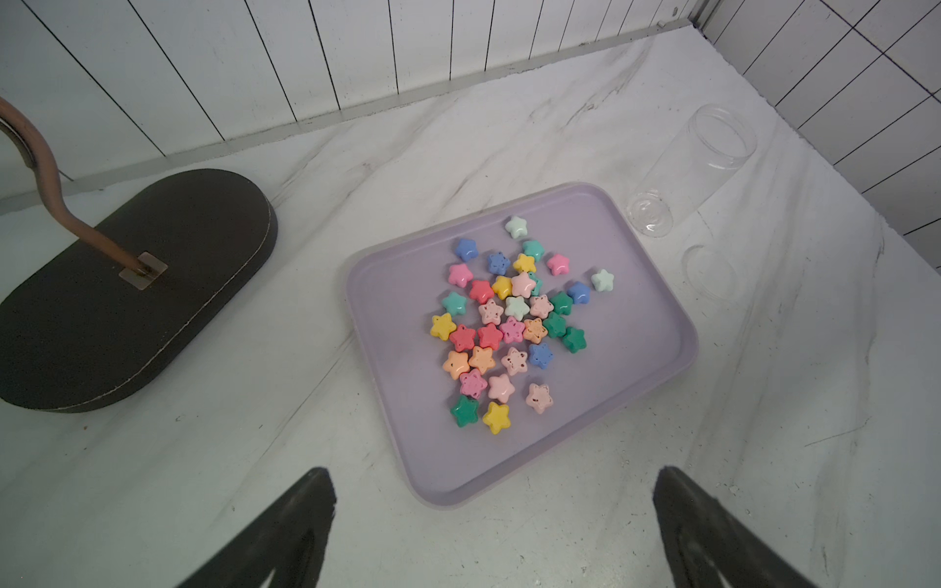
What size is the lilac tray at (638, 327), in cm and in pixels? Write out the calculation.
Real size ~ 30.8 cm
Edge pixels: (380, 398), (639, 243)
Size in pixels = sqrt((639 - 380)**2 + (398 - 243)**2) = 302 px
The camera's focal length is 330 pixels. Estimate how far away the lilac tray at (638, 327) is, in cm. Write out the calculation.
Distance from the camera = focal length * real size / size in pixels = 330 * 30.8 / 302 = 33.7 cm
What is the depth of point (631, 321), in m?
0.34
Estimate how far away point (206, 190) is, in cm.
29.3
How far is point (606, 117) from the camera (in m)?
0.46
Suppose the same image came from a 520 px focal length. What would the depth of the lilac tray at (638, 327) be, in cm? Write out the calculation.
Distance from the camera = focal length * real size / size in pixels = 520 * 30.8 / 302 = 53.0 cm
